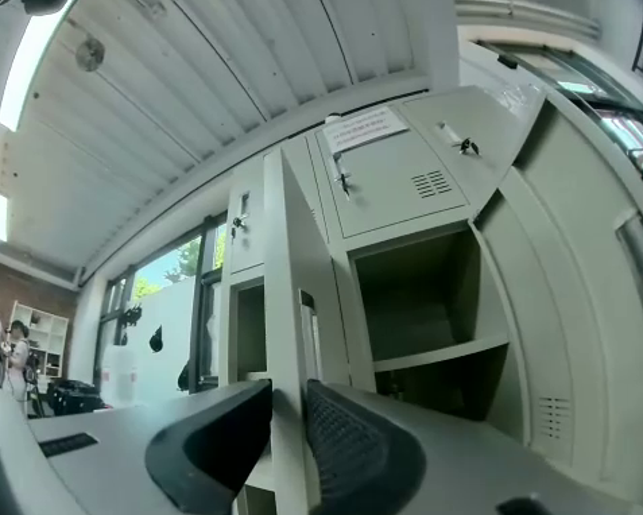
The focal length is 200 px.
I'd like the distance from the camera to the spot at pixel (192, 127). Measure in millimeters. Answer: about 1331 millimeters
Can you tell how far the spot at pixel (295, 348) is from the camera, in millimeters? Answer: about 108 millimeters
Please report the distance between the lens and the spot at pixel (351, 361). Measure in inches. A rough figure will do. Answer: about 12 inches
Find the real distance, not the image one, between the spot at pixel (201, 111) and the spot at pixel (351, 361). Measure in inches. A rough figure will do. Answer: about 74 inches
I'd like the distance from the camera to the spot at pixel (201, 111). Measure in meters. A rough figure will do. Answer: about 1.25 meters
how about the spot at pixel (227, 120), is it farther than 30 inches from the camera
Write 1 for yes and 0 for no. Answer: 1
